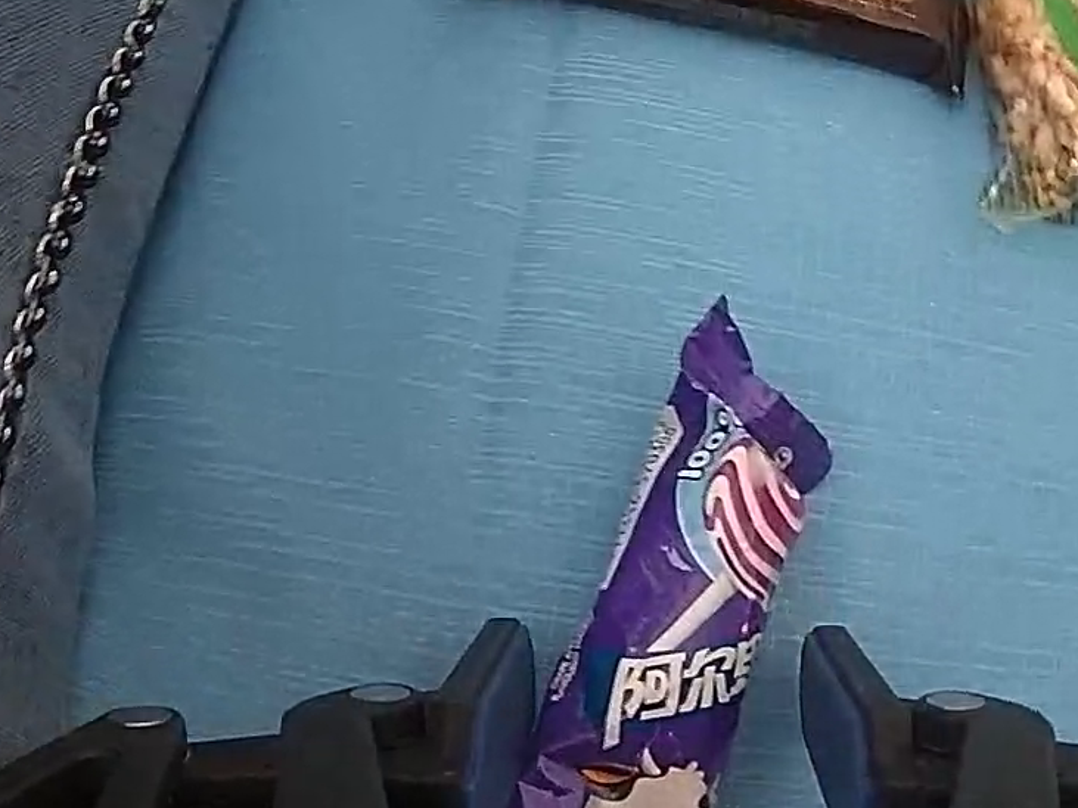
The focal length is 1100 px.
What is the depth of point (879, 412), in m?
0.20
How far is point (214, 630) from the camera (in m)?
0.17
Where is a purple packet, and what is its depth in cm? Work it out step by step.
Position in the image: (636, 727)
Edges: (588, 619), (748, 674)
Span in pixels = √((748 − 588)² + (674 − 619)²) = 169 px
True span ≈ 2.4 cm
Distance = focal length × true span ÷ span in pixels = 1100 × 2.4 ÷ 169 = 15.6 cm
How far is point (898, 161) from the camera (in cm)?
22.2
